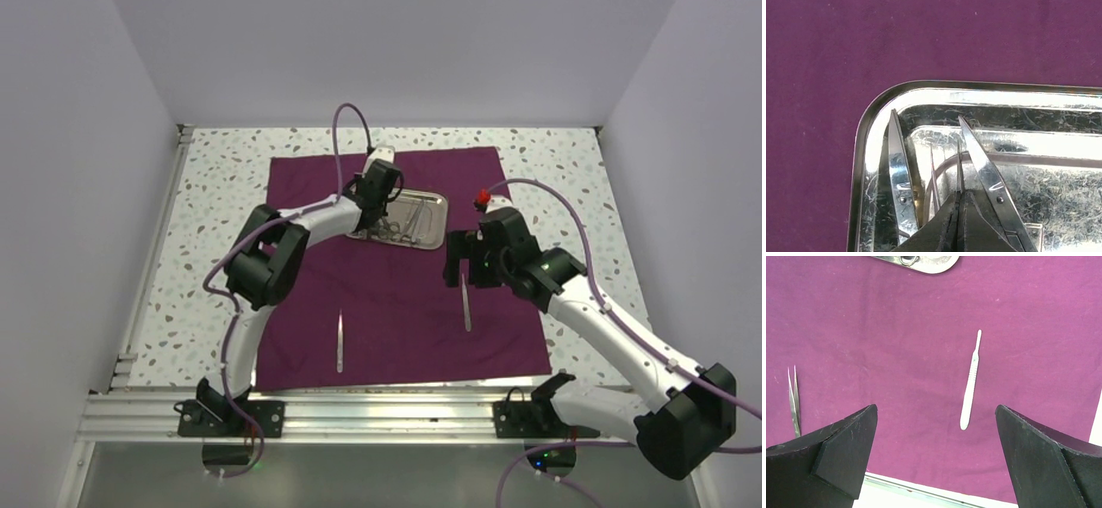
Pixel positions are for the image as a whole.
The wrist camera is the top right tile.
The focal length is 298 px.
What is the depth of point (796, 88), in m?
0.172
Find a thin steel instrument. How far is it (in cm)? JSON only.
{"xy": [959, 163], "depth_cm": 15.9}
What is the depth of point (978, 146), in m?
0.157
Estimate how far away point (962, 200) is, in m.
0.126
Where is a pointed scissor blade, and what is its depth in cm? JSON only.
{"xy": [986, 168], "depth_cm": 15.6}
